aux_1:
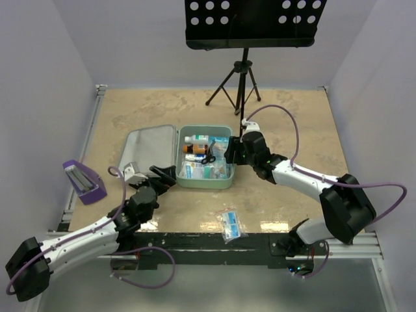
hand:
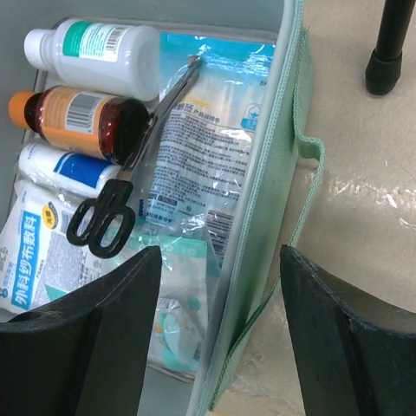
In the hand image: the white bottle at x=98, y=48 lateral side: left
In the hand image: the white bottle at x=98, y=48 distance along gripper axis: 13.0 centimeters
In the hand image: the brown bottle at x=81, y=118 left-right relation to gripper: left
